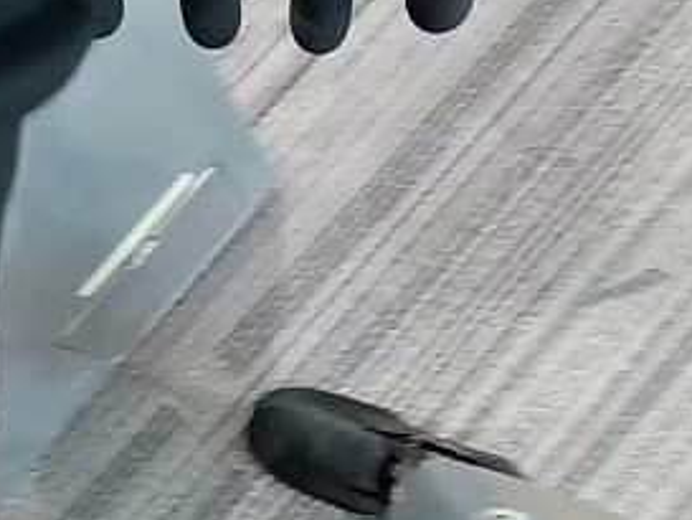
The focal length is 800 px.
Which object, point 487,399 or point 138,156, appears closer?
point 138,156

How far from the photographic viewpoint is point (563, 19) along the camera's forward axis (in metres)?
0.585

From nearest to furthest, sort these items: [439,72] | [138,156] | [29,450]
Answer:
1. [138,156]
2. [29,450]
3. [439,72]

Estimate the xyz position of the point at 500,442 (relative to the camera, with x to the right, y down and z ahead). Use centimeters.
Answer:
(9.5, 11.4, 52.6)

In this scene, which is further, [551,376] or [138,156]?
[551,376]

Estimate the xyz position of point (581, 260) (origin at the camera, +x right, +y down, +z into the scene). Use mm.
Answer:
(152, -1, 548)

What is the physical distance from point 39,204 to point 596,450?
375 mm

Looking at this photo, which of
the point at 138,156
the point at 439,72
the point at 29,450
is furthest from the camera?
the point at 439,72

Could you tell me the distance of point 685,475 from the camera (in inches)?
20.60

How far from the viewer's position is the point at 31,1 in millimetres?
62

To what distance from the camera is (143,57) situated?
317 millimetres

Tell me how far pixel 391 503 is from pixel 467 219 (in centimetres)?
19.5

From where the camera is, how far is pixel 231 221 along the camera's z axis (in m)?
0.506

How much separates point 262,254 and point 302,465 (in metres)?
0.147

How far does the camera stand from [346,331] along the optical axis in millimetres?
544

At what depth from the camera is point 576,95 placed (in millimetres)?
572

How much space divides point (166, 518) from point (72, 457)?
0.077m

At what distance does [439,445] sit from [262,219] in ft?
0.630

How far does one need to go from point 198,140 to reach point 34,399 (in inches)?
7.10

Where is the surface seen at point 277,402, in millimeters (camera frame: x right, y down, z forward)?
(-45, 90, 513)

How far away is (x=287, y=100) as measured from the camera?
586mm

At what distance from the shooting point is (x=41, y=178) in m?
0.311

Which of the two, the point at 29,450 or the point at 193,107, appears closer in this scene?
the point at 193,107
